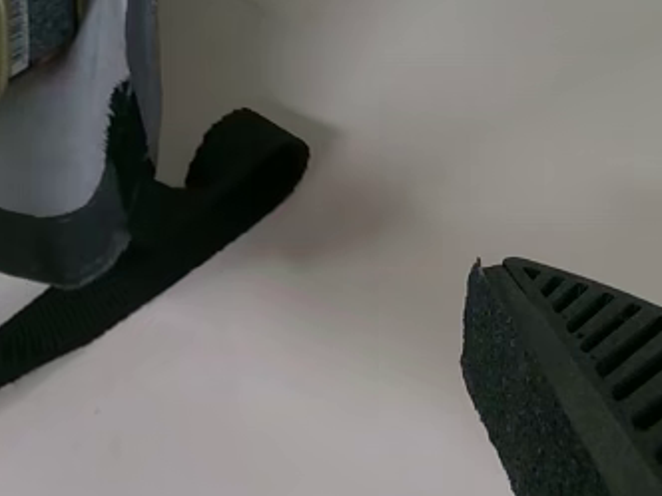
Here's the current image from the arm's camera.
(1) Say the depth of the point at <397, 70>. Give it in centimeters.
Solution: ~24.4 cm
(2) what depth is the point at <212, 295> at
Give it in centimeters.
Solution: ~23.3 cm
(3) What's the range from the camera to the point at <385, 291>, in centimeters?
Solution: ~22.0 cm
